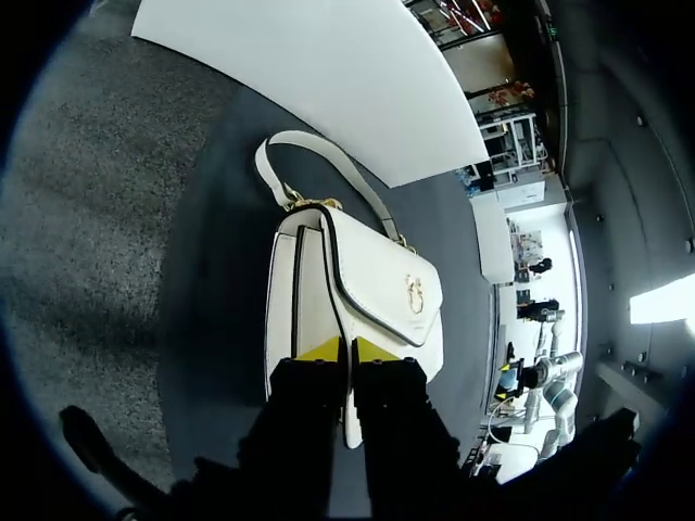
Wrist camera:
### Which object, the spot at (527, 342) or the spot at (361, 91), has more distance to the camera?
The spot at (527, 342), I'd say.

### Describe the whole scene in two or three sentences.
A white handbag with dark edging and gold-coloured hardware sits on a dark surface, with black gripper fingers with yellow parts in front of it. A large white panel is beside it and speckled grey flooring runs along one side. In the background is a brightly lit room with shelves and white robot arms, and the view appears rotated sideways through a wide-angle lens.

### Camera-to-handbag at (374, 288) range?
Around 0.129 metres.

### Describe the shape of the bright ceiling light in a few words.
A long, straight-edged strip

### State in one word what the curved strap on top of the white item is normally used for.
Carrying

